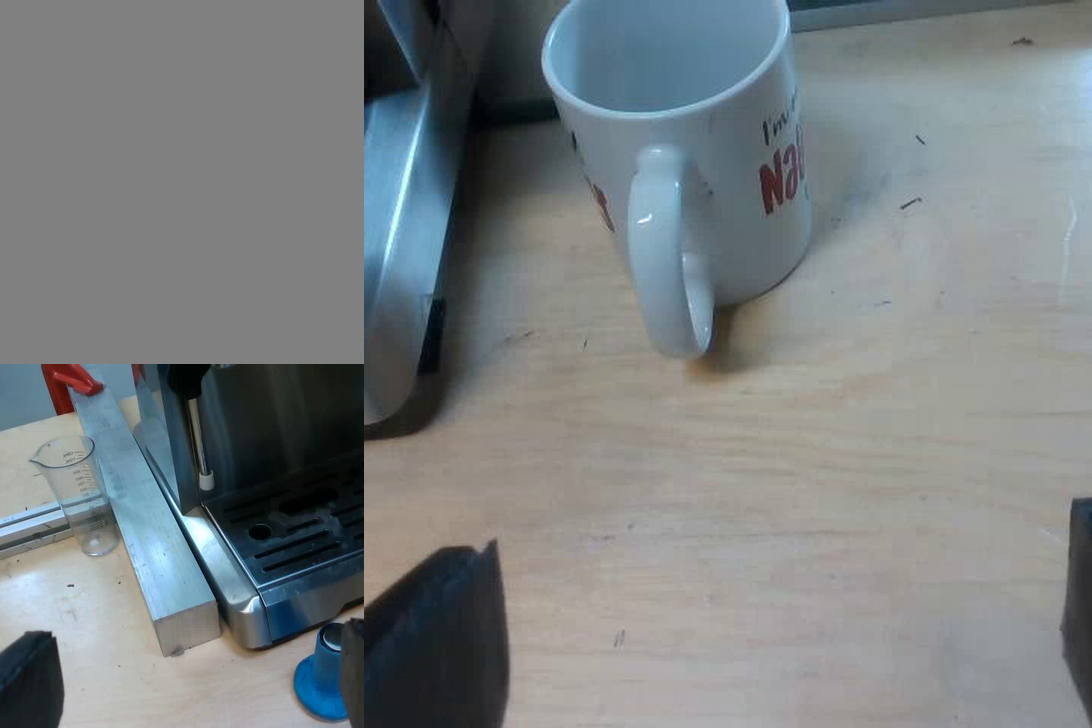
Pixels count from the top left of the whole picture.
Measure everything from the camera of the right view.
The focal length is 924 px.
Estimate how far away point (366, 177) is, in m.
0.342
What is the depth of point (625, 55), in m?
0.339
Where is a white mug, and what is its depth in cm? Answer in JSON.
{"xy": [686, 144], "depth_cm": 28.7}
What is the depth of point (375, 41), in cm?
35.7
